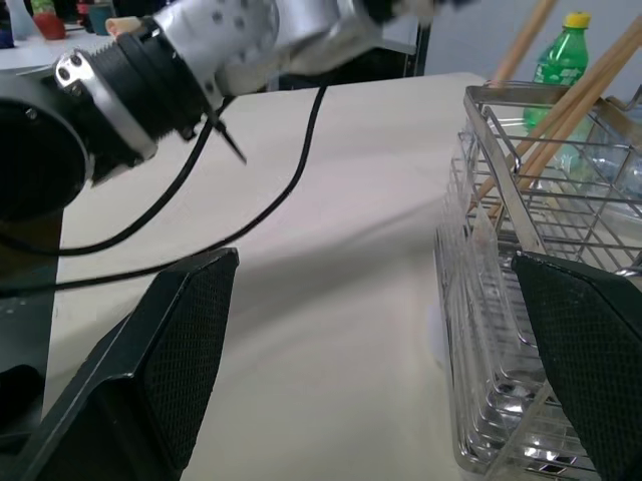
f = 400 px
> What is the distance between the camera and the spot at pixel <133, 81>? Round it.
Close to 20 cm.
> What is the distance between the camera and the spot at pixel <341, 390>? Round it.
Close to 24 cm.
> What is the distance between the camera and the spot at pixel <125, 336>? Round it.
Close to 6 cm.
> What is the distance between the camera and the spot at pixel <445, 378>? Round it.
Close to 25 cm.
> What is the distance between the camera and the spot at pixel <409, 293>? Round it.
Close to 31 cm.
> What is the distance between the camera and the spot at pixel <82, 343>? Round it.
Close to 27 cm.
